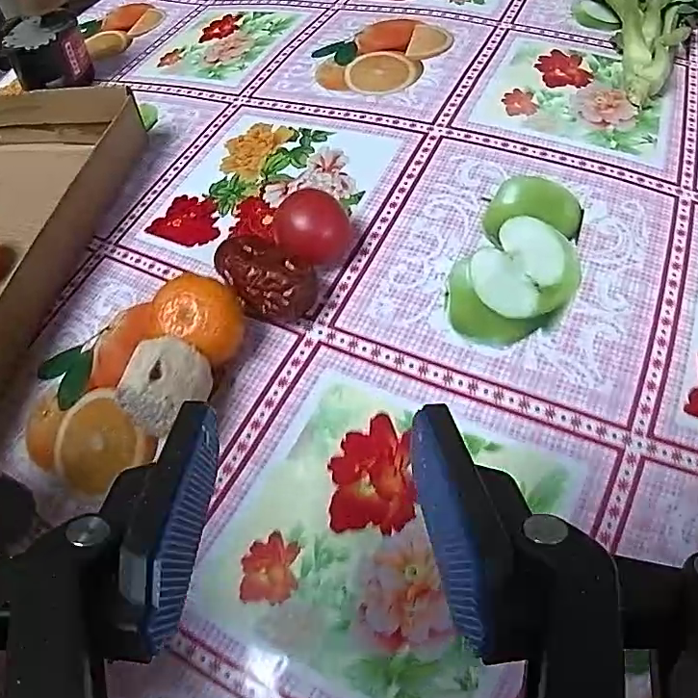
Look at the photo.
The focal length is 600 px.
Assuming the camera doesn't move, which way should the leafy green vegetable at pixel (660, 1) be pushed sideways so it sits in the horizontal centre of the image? left
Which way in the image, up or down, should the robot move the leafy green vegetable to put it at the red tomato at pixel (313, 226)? down
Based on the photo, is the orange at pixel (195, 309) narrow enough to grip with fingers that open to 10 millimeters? Nope
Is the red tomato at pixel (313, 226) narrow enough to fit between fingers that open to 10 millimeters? Nope
